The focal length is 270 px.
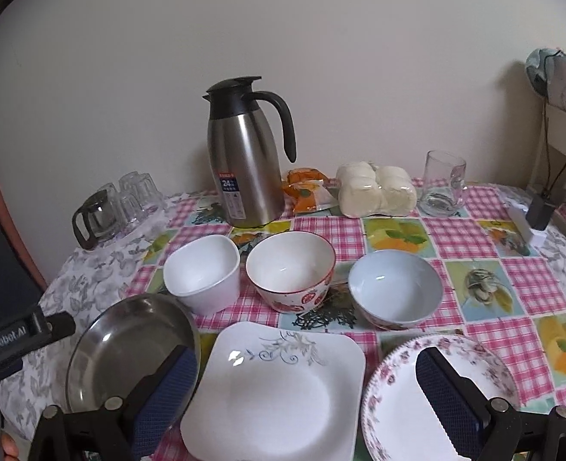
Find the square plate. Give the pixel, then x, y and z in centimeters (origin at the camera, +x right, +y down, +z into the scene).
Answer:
(273, 400), at (-1.3, 17.3, 23.0)

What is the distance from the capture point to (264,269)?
0.354 metres

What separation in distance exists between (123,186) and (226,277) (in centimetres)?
51.6

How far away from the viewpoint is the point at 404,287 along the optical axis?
0.308 metres

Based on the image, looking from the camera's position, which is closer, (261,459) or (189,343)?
(261,459)

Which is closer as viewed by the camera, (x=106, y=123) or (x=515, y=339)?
(x=515, y=339)

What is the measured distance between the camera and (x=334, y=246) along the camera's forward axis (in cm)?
41.7

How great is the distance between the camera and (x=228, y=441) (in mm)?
193

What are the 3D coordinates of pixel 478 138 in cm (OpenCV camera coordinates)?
(48.6, -25.8, 51.3)

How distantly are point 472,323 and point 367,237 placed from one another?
22.0 centimetres

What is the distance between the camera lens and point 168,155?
0.657 m

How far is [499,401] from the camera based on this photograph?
0.048 meters

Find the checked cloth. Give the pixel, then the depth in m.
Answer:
[527,276], 0.294 m

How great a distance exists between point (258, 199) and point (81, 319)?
0.407 meters

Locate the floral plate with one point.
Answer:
(432, 414)

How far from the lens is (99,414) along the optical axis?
0.052 m

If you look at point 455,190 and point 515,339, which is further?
point 455,190

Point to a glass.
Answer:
(444, 184)

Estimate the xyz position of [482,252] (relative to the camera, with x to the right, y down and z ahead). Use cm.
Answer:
(33.6, 2.4, 35.4)

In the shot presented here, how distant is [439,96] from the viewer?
485 mm

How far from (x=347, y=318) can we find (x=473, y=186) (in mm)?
496
